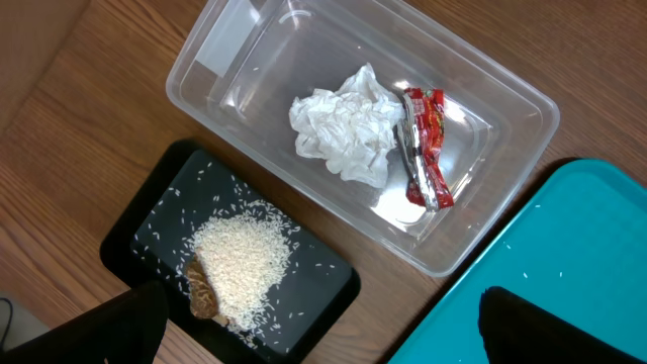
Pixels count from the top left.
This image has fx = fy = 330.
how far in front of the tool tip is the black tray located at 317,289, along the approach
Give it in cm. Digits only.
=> 24
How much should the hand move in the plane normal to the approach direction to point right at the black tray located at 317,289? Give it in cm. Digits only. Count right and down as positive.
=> (-1, 23)
